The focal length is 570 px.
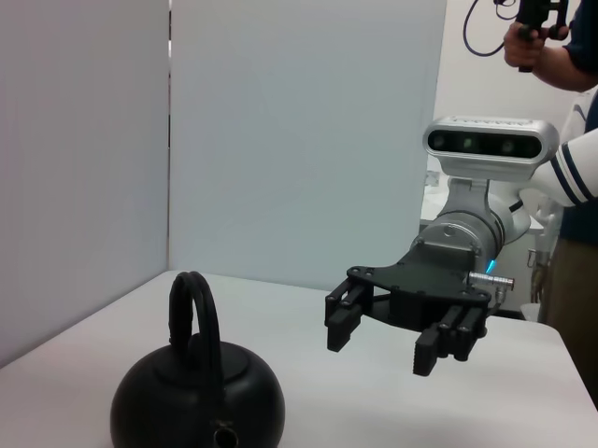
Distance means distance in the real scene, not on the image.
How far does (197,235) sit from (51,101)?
35.5 cm

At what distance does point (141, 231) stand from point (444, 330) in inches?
23.09

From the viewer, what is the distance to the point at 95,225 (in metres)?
0.732

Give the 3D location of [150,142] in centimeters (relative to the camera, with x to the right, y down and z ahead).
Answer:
(-20.8, -12.3, 83.9)

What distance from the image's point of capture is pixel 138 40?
2.546 feet

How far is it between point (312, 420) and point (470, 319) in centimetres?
22.4

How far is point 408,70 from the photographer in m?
0.801

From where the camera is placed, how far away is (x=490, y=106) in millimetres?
2125

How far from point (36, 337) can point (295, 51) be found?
0.511 metres

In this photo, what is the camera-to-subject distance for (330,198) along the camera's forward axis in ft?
2.829

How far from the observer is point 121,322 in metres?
0.727

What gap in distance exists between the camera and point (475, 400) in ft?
1.924

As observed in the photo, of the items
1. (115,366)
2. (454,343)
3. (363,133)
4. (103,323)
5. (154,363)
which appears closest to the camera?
(454,343)

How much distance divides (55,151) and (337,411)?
41.3 cm

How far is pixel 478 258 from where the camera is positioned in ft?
1.406

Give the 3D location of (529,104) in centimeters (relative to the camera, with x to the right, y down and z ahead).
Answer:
(86.3, -44.6, 209.6)

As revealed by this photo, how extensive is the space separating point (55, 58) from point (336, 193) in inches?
16.62

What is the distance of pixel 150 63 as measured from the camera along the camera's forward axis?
0.814 meters

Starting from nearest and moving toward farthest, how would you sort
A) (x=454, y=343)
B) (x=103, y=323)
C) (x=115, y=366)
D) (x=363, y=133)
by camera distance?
(x=454, y=343), (x=115, y=366), (x=103, y=323), (x=363, y=133)

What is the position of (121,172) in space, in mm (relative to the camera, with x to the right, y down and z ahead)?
(-232, -73, 773)

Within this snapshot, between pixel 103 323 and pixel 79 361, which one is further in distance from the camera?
pixel 103 323

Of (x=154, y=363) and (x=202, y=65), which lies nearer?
(x=154, y=363)
